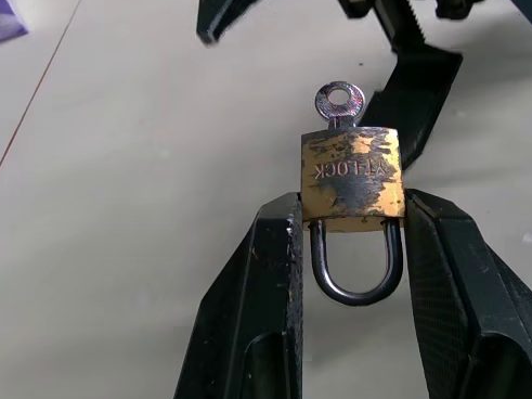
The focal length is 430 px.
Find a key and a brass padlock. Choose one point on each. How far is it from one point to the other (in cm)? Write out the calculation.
Key: pixel (338, 104), depth ≈ 11.0 cm
Brass padlock: pixel (350, 174), depth ≈ 9.7 cm
Offset in the image plane ≈ 1.8 cm
Depth offset = 11.0 - 9.7 = 1.3 cm
Straight-line distance = √(offset in the image plane² + depth offset²) = √(1.8² + 1.3²) = 2.2 cm
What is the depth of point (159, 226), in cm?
21.6
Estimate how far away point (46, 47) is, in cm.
34.2
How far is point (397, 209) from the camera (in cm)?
9.4
